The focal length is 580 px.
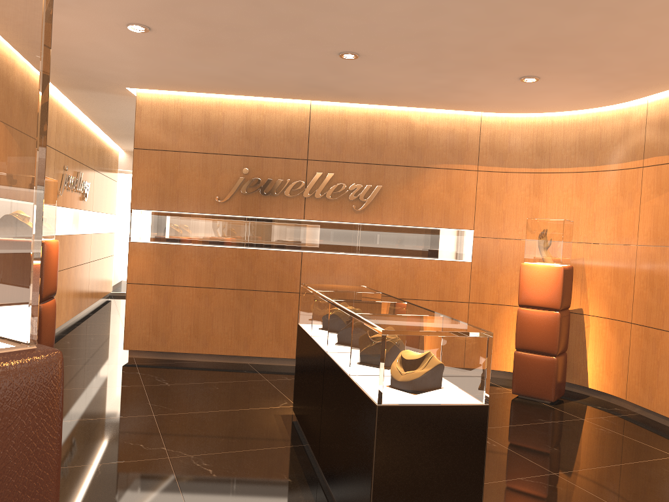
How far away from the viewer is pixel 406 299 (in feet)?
24.0

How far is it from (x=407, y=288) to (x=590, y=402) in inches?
95.4

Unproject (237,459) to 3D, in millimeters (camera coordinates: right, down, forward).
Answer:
(-710, 1522, 4238)

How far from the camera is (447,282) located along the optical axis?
7.31 metres

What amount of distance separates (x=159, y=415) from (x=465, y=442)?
123 inches

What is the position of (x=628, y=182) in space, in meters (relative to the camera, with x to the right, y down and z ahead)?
(3.21, -0.75, 6.34)

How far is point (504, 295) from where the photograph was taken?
7277mm

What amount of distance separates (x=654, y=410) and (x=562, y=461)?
186 centimetres

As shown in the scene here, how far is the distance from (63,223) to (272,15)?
551cm

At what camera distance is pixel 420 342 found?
2.90 metres

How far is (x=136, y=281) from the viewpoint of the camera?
719 centimetres

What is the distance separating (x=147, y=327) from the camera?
7207 millimetres

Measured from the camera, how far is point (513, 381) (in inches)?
254

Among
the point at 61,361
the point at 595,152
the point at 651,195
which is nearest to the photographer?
the point at 61,361

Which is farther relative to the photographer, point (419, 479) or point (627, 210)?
point (627, 210)

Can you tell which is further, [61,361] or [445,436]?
[445,436]

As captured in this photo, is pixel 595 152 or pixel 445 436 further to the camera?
pixel 595 152

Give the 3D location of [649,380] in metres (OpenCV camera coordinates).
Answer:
(3.21, 1.32, 5.90)

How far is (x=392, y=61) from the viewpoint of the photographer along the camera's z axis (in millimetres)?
5352

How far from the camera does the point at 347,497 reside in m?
3.30

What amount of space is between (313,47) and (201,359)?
13.5 feet

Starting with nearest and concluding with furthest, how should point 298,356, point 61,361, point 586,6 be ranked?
point 61,361 < point 586,6 < point 298,356

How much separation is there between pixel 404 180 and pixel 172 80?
117 inches
